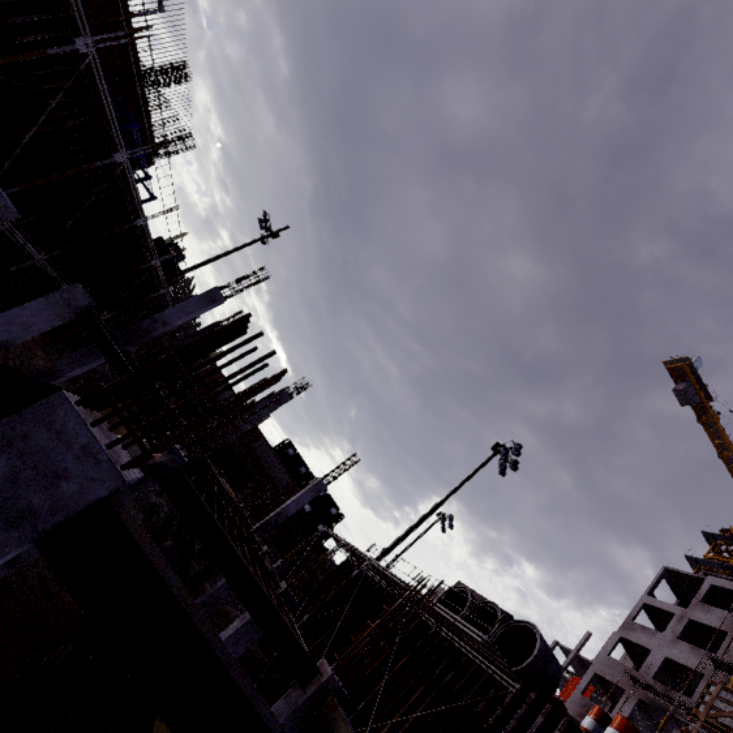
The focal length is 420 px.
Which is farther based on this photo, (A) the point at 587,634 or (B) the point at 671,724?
(A) the point at 587,634

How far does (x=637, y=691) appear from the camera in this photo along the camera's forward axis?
3010 centimetres

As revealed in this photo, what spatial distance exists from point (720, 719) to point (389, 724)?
766 centimetres

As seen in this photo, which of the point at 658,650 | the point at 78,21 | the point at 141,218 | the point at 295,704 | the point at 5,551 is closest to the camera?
the point at 5,551

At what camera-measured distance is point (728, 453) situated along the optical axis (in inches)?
2025

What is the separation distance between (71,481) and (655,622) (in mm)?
50461

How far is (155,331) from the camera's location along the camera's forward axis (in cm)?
1660

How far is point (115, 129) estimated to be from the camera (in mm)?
13123

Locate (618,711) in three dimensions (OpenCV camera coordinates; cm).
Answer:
(1885, 2571, 2945)

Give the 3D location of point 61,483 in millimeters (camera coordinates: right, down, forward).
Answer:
(-1599, 622, 2273)

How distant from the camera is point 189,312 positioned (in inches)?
674

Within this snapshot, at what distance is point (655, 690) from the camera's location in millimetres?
28493

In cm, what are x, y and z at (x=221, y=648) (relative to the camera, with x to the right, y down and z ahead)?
(-89, 176, 260)

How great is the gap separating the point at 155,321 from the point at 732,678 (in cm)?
3947

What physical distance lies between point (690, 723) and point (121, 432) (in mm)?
18953

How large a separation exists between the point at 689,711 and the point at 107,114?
1738 inches

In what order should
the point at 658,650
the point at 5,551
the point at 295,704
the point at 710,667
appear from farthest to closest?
the point at 658,650, the point at 710,667, the point at 295,704, the point at 5,551

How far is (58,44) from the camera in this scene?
37.7 feet

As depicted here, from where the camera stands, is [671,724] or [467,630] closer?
[467,630]

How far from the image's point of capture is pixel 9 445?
2.24 metres

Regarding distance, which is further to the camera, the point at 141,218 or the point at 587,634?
the point at 587,634

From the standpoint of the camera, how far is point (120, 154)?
44.8ft

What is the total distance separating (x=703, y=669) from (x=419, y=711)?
32173mm
